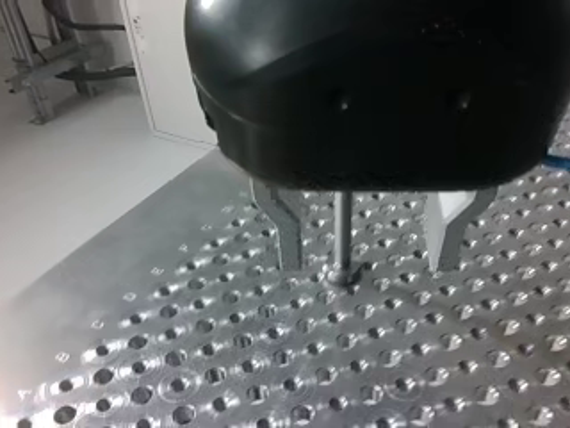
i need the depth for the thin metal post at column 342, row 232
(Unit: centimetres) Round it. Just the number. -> 25
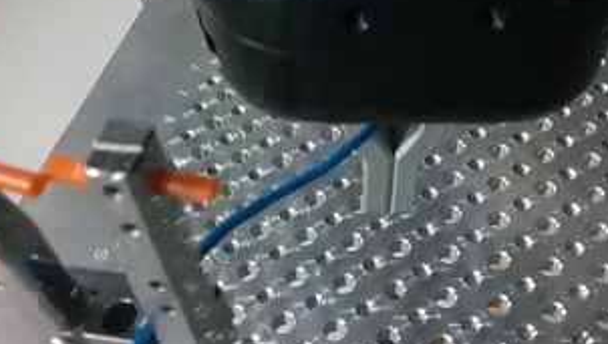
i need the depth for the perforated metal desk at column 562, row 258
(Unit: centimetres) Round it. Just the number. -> 24
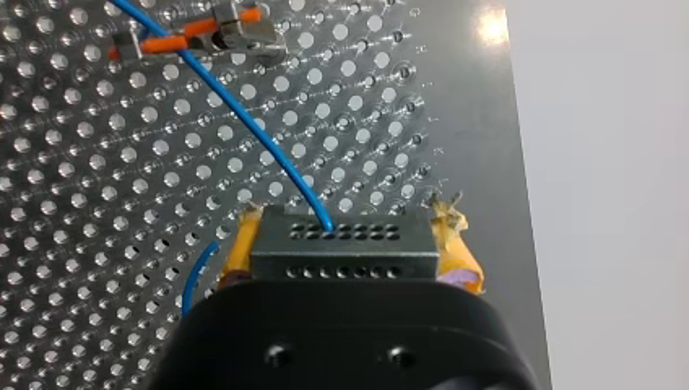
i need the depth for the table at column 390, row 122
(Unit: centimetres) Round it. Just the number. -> 29
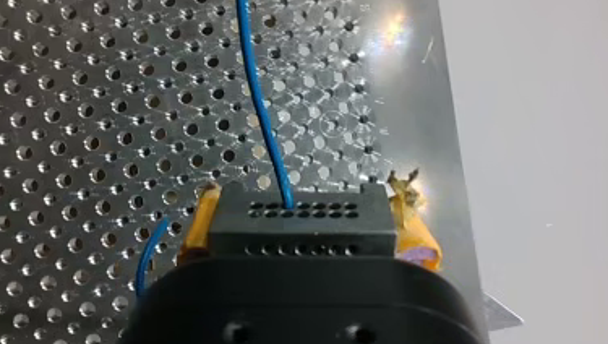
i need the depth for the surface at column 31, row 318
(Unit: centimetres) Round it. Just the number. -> 30
